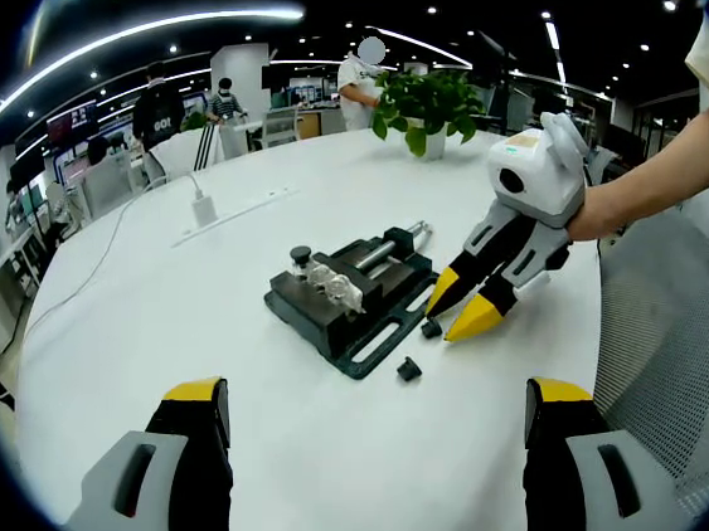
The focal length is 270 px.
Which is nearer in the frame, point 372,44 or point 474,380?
point 474,380

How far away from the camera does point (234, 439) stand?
0.148 metres

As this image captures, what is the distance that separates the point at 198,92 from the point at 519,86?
22.331 ft

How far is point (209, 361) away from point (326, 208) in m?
0.327

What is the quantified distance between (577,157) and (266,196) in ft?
1.772

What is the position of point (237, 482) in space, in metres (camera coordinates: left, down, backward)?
(0.081, 0.143, -0.121)

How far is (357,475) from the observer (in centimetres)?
13.1

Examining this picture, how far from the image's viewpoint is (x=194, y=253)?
0.363 meters

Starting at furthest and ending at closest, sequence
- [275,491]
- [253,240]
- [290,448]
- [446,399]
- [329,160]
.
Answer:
[329,160] > [253,240] > [446,399] > [290,448] > [275,491]

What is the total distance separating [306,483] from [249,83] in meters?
6.476

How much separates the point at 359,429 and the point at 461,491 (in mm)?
83

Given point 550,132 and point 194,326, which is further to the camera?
point 194,326

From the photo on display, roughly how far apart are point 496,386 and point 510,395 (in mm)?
14

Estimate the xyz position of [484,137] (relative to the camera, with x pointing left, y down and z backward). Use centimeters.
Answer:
(-71.3, -72.4, -124.6)

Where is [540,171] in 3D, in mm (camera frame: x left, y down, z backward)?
(-127, -66, -143)

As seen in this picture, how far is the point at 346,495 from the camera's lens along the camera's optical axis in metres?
0.119

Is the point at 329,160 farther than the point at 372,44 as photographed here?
No

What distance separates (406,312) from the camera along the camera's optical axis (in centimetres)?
24.2

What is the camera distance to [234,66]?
4.173 m

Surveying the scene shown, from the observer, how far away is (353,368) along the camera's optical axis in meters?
0.194

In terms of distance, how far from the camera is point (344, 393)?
0.600 ft

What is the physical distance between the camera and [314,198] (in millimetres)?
507

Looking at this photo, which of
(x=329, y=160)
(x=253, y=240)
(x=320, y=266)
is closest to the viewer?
(x=320, y=266)
